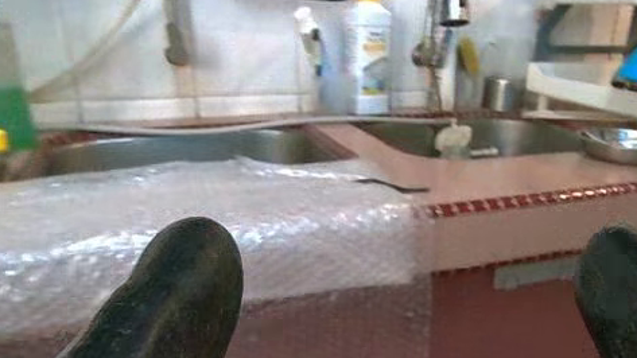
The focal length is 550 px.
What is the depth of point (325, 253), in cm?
52.0
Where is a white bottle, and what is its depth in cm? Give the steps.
Position in the image: (366, 18)
Endpoints: (345, 50), (388, 50)
Size in pixels = 388 − 345 = 43 px
Actual size ≈ 7.9 cm
Distance from the camera = focal length × actual size ÷ size in pixels = 550 × 7.9 ÷ 43 = 101.0 cm
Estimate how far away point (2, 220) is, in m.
0.470
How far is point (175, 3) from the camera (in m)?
0.890
